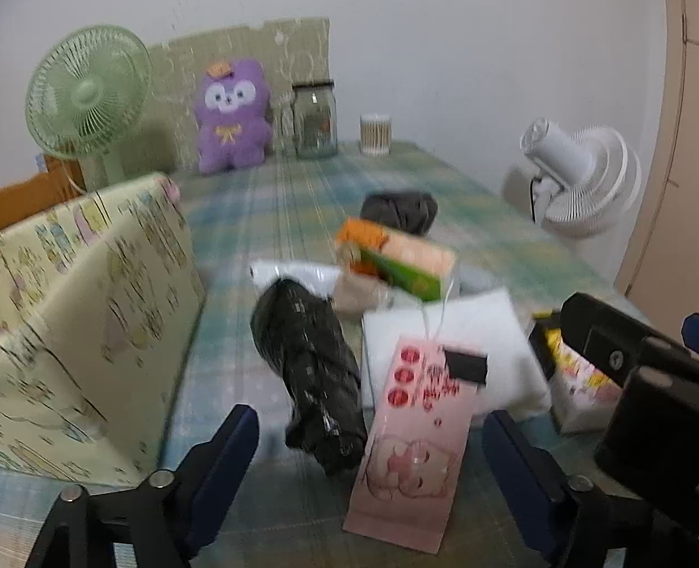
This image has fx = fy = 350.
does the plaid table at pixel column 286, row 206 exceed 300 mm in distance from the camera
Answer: Yes.
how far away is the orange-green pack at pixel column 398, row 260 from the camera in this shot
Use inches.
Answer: 7.1 in.
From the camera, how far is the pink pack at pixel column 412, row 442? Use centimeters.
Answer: 12.5 cm.
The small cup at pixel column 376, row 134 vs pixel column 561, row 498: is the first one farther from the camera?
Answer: Yes.
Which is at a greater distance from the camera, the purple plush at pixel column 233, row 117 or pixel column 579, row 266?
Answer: The purple plush at pixel column 233, row 117.
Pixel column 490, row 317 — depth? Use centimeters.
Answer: 16.2 cm.
